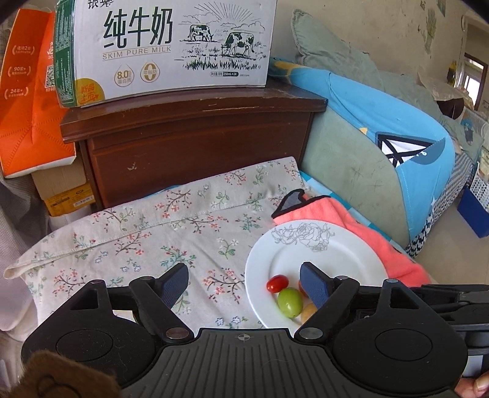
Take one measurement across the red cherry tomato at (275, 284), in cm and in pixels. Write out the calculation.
Actual span ≈ 2.8 cm
Edge pixels: (267, 290), (287, 277)
Span in the image = √((287 - 267)² + (290 - 277)²) = 24 px
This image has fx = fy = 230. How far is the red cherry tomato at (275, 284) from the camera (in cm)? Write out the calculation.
Distance = focal length × actual span / span in the image = 230 × 2.8 / 24 = 26.8 cm
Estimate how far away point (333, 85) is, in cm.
40.3
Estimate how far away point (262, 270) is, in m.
0.278
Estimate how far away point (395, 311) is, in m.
0.061
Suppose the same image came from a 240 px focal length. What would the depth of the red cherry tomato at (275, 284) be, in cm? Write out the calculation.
Distance = focal length × actual span / span in the image = 240 × 2.8 / 24 = 28.0 cm
